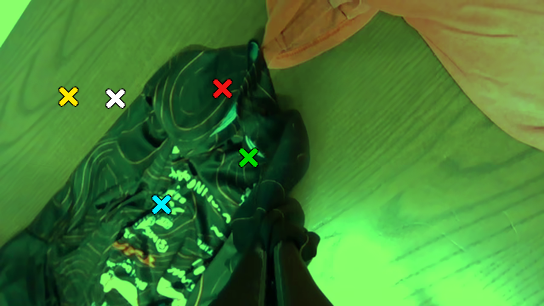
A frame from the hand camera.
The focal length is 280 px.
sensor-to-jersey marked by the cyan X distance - 0.348 m
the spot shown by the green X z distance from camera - 0.306 m
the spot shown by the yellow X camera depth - 0.398 m
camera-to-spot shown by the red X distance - 0.308 m
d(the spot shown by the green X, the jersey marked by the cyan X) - 0.135 m
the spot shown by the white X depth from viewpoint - 0.374 m
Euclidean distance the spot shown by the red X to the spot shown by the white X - 0.171 m
